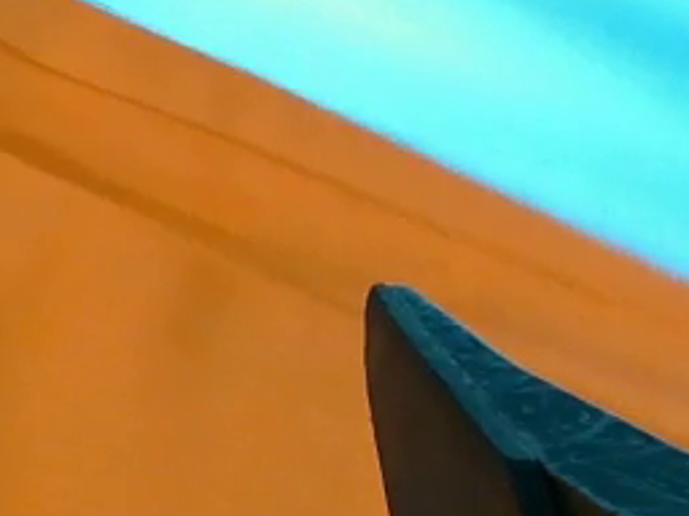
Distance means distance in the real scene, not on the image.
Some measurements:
Measured point to point, the point at (625, 243) and the point at (491, 288) are 5.6cm apart.
Of the point at (173, 106) and the point at (684, 116), the lower depth value goes to the point at (173, 106).
Measured point to point, the point at (187, 294) and the point at (265, 253) are 2.5cm apart.
Comparing the point at (125, 20) with the point at (625, 243), the nearer to the camera is the point at (125, 20).
The point at (265, 253) appears at a camera distance of 29.5cm.
In camera coordinates, the point at (491, 288) has a depth of 33.0cm.
